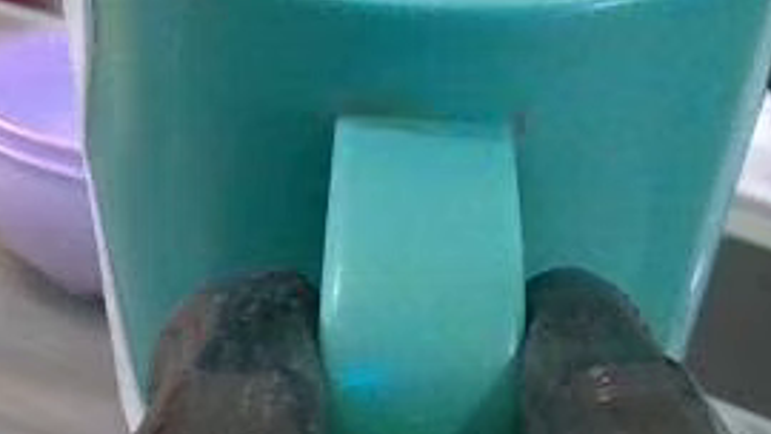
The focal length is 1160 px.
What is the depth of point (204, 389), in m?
0.075
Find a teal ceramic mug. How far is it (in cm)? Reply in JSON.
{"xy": [429, 24], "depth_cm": 9.1}
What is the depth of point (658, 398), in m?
0.073
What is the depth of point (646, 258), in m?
0.119
